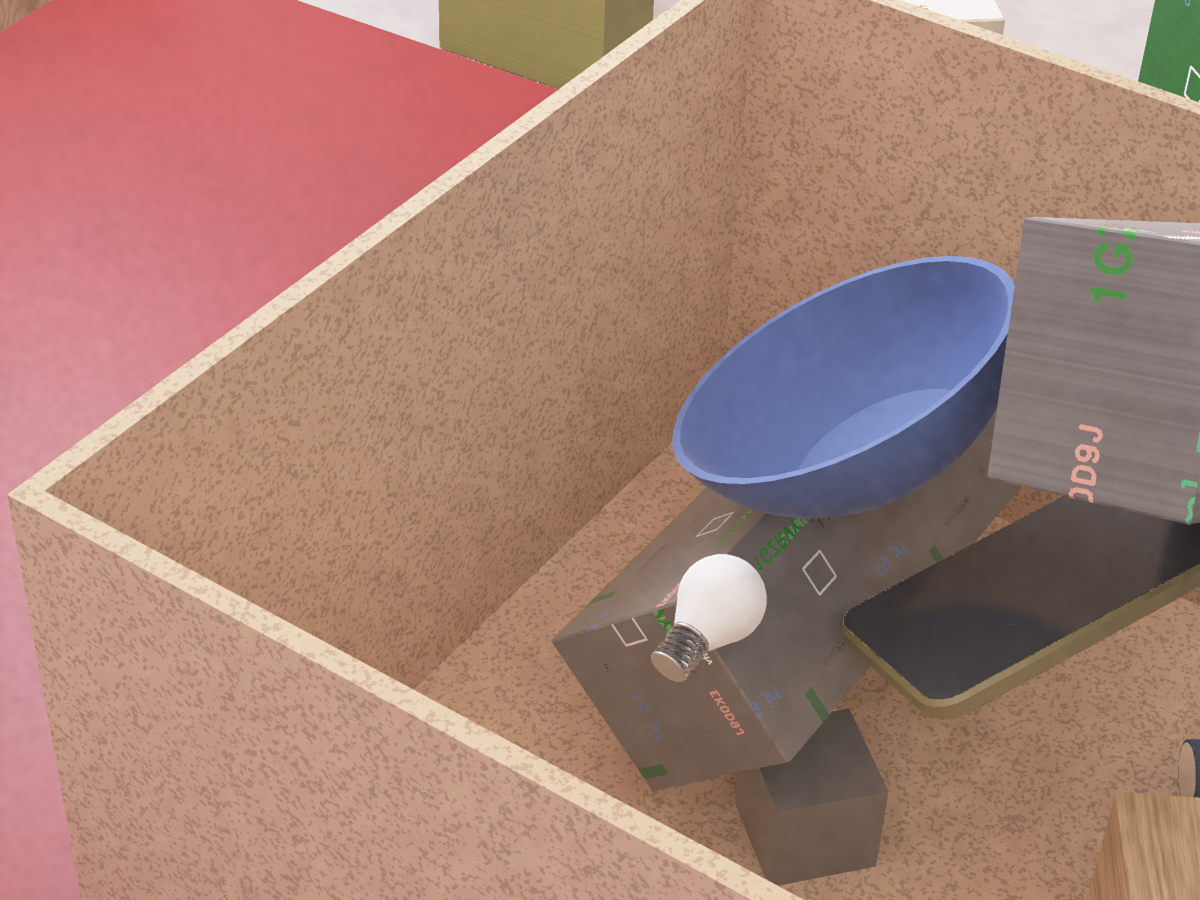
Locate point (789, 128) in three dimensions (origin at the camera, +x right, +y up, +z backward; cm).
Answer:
(7.7, 13.0, -92.7)

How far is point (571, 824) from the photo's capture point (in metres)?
0.569

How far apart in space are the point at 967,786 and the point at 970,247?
211 mm

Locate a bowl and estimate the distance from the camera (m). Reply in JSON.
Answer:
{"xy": [853, 391], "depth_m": 0.825}

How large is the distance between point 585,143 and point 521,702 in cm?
21.6

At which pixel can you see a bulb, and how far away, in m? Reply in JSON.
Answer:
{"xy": [710, 613], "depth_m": 0.731}

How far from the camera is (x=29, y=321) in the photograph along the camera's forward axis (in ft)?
3.487

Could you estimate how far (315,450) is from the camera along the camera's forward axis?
0.758m

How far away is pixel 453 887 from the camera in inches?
24.30

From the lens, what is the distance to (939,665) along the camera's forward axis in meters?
0.749

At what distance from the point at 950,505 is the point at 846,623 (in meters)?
0.085

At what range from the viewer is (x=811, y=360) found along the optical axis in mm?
831

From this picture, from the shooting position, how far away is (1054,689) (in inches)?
35.36

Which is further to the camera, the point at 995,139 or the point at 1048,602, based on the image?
the point at 995,139

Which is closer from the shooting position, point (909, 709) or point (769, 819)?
point (769, 819)

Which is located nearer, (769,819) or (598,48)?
(769,819)

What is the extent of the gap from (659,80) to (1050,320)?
0.764ft

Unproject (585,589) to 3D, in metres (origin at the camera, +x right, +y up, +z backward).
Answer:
(-0.006, -0.057, -0.933)

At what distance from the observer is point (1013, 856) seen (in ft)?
2.735
